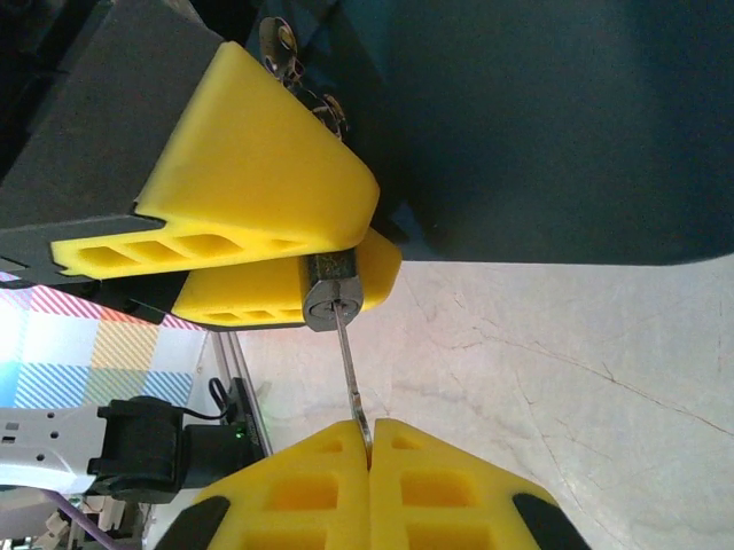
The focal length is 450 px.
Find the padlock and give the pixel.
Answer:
[332,295]

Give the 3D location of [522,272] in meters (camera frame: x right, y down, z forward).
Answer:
(0.077, -0.002, 0.215)

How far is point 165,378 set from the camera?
0.765 metres

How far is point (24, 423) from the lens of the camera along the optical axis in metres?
0.365

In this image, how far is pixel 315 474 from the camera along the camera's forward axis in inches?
2.78

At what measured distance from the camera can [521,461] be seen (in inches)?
7.75

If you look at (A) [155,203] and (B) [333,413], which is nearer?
(A) [155,203]

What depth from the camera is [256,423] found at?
1.591 ft

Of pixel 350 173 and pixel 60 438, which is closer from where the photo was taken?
pixel 350 173

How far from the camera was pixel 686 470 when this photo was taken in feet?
0.472

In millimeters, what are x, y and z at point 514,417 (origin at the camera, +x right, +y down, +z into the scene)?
(69, 64, 204)

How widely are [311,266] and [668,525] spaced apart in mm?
148

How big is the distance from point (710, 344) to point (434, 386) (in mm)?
137

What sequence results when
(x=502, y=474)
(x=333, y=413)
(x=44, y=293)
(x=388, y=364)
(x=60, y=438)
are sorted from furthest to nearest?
(x=44, y=293) > (x=60, y=438) > (x=333, y=413) > (x=388, y=364) > (x=502, y=474)

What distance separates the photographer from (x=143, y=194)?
0.233 ft

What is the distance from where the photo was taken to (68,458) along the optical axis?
0.367m

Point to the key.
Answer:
(351, 379)

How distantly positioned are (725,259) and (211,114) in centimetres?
16.1
